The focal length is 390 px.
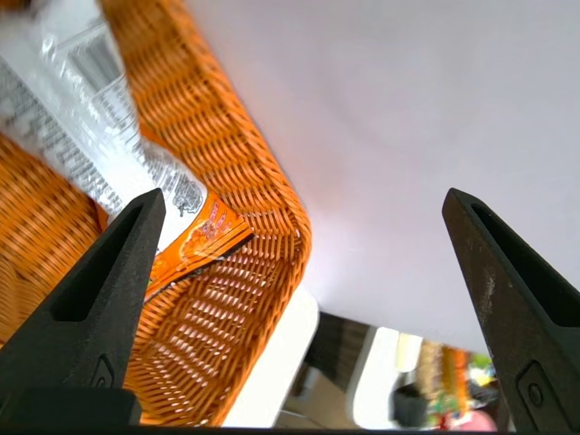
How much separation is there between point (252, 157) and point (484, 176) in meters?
0.15

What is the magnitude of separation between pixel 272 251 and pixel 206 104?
0.14 metres

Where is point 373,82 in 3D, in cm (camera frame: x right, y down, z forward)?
(4.7, -7.6, 22.3)

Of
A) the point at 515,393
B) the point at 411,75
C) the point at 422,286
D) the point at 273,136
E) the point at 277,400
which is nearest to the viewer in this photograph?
the point at 515,393

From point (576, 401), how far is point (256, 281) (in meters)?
0.27

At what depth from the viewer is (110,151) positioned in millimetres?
203

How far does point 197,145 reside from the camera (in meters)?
0.29

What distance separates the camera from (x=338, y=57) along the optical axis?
0.22m

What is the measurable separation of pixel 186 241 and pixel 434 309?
267 millimetres

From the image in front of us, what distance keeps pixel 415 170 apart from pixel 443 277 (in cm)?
13.2

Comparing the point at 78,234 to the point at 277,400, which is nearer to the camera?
the point at 78,234

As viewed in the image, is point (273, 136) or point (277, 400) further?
point (277, 400)

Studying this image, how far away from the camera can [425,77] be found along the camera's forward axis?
207 millimetres

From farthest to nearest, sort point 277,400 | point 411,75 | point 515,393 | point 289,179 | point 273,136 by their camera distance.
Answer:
point 277,400 > point 289,179 > point 273,136 > point 411,75 > point 515,393

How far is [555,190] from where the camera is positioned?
0.749ft

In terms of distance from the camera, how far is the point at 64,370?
6.1 cm

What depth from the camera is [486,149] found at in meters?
0.23

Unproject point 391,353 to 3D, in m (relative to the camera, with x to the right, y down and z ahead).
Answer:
(0.189, 0.257, 0.745)

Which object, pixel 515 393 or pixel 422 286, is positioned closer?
pixel 515 393

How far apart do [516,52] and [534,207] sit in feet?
0.34

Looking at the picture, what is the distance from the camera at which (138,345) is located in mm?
294

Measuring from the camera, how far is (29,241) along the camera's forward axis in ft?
0.76

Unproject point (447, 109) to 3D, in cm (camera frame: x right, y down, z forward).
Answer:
(8.5, -5.9, 21.7)
